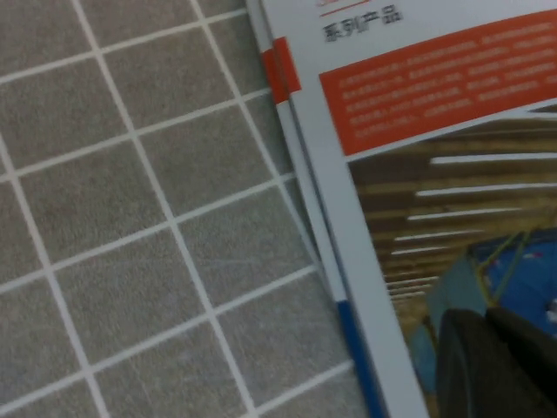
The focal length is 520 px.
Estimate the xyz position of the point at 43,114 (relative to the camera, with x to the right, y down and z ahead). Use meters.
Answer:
(-0.107, -0.047, 0.246)

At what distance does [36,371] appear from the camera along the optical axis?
0.712 feet

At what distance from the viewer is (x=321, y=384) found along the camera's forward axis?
0.773 ft

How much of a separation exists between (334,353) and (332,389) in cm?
1.5

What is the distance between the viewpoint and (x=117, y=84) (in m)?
0.257

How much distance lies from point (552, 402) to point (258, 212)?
183mm

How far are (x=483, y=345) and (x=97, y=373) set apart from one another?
175 mm

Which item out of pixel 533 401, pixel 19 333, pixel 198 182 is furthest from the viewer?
pixel 198 182

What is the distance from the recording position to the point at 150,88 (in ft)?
0.851

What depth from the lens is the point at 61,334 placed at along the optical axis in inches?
8.76

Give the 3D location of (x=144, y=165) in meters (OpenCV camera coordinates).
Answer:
(-0.062, -0.024, 0.249)

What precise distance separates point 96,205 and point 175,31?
0.325ft

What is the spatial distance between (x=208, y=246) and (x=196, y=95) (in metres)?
0.078

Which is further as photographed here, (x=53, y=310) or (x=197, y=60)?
(x=197, y=60)

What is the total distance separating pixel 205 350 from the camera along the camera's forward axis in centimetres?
23.1

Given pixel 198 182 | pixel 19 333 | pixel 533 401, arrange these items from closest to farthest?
pixel 533 401
pixel 19 333
pixel 198 182

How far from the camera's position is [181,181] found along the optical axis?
249 millimetres

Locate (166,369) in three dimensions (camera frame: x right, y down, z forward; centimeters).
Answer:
(-4.6, 6.6, 22.6)

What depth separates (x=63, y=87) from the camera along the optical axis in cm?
25.2

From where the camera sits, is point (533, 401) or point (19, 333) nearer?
point (533, 401)

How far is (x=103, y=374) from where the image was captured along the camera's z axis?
0.221m

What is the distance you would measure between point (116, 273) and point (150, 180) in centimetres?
4.6

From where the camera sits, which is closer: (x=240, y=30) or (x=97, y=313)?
(x=97, y=313)
